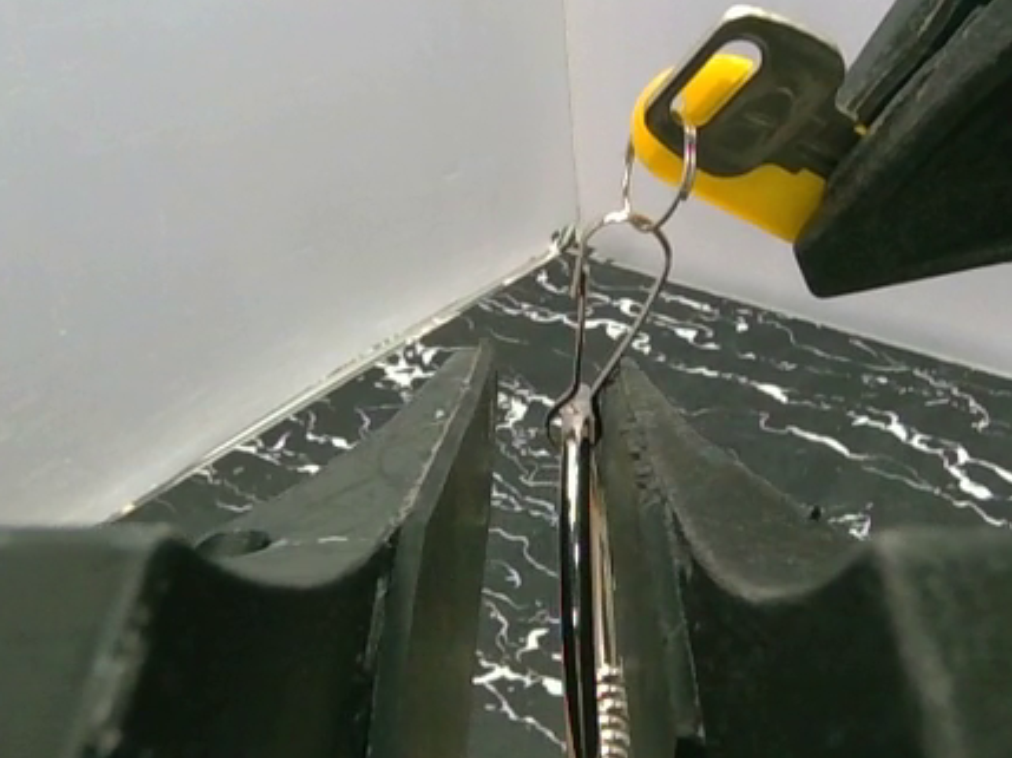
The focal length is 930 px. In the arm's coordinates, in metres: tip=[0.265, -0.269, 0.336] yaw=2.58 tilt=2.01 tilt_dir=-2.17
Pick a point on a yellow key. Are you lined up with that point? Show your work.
Yellow key: pixel (727, 175)
Where the gripper would land, going straight down: below the image
Offset right in the image ≈ 0.029 m
Offset up in the image ≈ -0.003 m
Image right, in the arm's axes = (cos(yaw), sin(yaw)) = (cos(2.58), sin(2.58)) = (-0.846, 0.533)
Image up, in the arm's axes = (-sin(yaw), cos(yaw)) = (-0.533, -0.846)
Move = offset right × image right + offset up × image up = 0.029 × (-0.846, 0.533) + (-0.003) × (-0.533, -0.846) = (-0.023, 0.018) m
New position = tip + move = (0.265, -0.269) + (-0.023, 0.018) = (0.242, -0.251) m
Distance to move = √((-0.023)² + 0.018²) = 0.029 m
Lined up (within 0.02 m)? 0.029 ≥ 0.02, so no
